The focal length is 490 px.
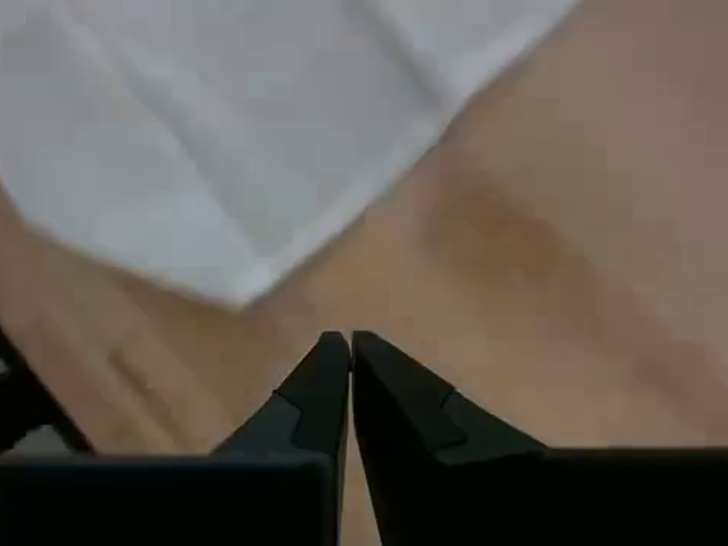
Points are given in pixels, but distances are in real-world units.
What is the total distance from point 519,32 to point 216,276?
176 millimetres

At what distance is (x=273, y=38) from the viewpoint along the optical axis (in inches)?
8.63

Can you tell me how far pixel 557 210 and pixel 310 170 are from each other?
0.346ft

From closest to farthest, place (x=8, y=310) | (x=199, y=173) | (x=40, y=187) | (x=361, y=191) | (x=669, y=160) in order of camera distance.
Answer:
(x=669, y=160) → (x=361, y=191) → (x=199, y=173) → (x=40, y=187) → (x=8, y=310)

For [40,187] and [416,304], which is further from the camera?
[40,187]

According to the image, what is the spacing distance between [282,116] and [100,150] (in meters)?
0.116

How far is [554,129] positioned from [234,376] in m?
0.193

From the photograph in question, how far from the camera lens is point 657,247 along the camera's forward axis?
0.624 feet

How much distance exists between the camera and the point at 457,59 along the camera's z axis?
0.198m

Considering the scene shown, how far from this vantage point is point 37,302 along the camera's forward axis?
303 millimetres

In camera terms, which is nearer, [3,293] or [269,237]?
[269,237]

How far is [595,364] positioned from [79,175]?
0.280 m

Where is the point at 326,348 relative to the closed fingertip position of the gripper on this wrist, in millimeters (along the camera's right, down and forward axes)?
(-7, -3, -15)

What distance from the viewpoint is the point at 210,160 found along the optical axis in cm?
24.2

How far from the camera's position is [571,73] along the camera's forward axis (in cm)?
18.7

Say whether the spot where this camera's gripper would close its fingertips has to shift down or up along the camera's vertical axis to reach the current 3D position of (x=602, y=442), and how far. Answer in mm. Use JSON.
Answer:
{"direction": "down", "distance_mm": 51}

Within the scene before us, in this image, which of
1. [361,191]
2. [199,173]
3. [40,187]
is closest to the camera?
[361,191]

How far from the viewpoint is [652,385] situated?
200 millimetres

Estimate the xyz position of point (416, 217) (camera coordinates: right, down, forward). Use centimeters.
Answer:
(2.2, -2.4, 21.5)

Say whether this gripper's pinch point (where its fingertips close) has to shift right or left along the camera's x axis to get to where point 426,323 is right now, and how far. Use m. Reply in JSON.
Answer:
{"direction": "right", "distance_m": 0.028}

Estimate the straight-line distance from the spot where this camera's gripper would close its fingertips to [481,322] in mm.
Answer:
117

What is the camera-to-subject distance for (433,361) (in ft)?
0.741

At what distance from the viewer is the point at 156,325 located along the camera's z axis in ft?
0.897

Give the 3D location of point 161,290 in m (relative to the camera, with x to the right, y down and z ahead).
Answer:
(-0.113, 0.010, 0.267)

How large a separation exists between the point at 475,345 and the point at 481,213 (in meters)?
0.057

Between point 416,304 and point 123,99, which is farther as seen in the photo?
point 123,99

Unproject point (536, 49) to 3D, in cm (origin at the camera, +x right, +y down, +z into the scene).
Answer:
(6.4, -8.3, 18.9)
